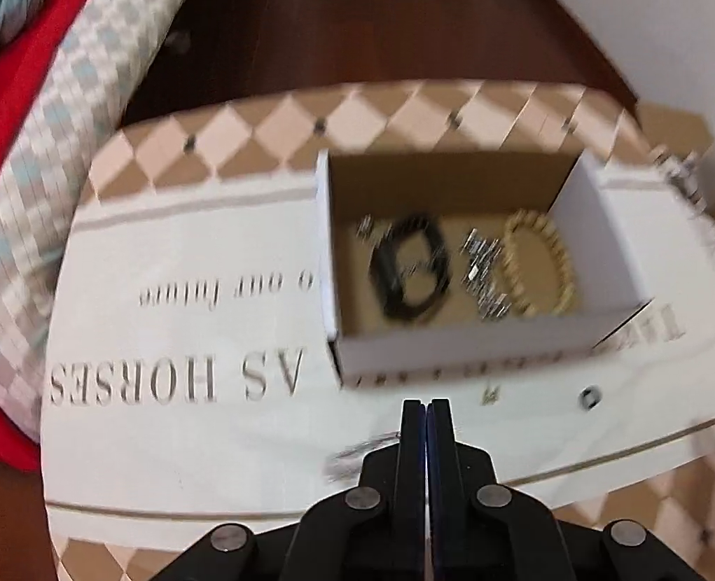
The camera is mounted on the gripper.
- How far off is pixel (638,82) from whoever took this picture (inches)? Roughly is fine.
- I'd estimate 38 in.
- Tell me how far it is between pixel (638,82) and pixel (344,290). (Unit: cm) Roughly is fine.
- About 123 cm.
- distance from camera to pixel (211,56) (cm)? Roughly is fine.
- Roughly 118 cm.
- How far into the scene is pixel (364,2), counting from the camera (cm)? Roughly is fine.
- Maybe 133 cm.
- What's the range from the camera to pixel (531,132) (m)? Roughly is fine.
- About 0.36 m from the camera.
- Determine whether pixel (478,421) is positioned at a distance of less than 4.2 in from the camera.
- no
